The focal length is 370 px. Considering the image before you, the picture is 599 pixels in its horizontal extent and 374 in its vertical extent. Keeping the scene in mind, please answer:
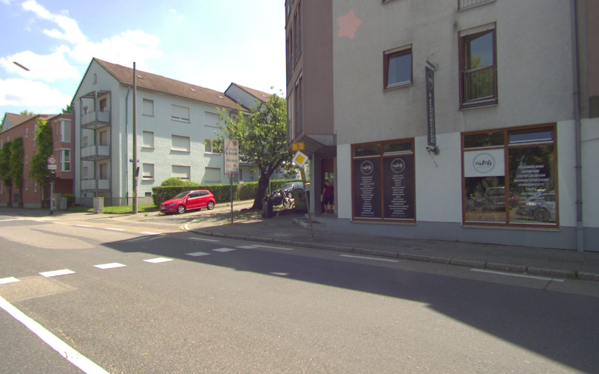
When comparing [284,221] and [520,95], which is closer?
[520,95]

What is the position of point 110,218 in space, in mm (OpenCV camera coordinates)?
(-11997, 1976, 23017)

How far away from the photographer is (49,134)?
118ft

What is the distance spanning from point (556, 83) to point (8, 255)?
13.9 m

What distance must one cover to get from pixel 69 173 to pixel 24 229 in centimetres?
2166

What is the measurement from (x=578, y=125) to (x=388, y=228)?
5.42 m

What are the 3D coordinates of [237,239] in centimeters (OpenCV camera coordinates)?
(-213, 173, 1261)

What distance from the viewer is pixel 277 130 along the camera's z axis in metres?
20.7

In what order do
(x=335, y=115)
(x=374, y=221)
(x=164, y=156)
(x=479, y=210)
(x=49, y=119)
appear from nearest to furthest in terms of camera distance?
1. (x=479, y=210)
2. (x=374, y=221)
3. (x=335, y=115)
4. (x=164, y=156)
5. (x=49, y=119)

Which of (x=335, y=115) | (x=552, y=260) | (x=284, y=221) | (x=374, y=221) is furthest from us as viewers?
(x=284, y=221)

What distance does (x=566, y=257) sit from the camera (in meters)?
8.37

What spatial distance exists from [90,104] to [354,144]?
96.8 feet

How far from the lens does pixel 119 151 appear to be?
1167 inches

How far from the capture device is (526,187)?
10.2 m

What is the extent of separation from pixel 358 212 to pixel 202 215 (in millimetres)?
11853

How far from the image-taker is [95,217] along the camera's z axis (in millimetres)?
24008

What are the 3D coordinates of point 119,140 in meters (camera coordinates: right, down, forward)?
(-14.80, -3.70, 29.65)

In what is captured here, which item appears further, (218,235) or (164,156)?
(164,156)

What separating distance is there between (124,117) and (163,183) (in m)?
6.22

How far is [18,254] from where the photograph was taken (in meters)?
8.70

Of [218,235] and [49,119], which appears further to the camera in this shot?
[49,119]

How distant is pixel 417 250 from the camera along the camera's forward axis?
9483mm

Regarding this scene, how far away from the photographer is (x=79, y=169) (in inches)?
1228
